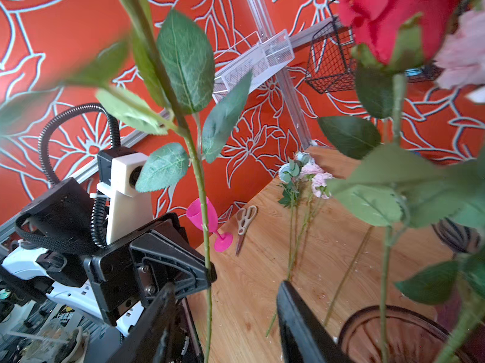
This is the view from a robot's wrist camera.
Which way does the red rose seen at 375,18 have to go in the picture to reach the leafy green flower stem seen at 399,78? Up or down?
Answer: Down.
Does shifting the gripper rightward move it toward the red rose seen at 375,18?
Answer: Yep.
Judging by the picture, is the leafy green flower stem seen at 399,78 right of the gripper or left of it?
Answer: Right.
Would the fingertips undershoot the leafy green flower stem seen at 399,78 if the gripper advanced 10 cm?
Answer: Nope.
